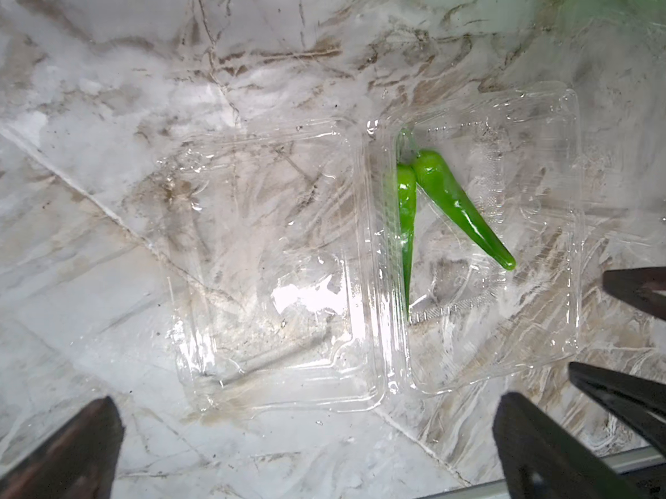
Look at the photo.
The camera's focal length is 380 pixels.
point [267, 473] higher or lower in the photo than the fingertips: lower
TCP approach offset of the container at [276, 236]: 15.4 cm
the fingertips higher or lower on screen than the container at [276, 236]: lower
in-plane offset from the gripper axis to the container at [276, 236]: 2.2 cm left and 4.9 cm down
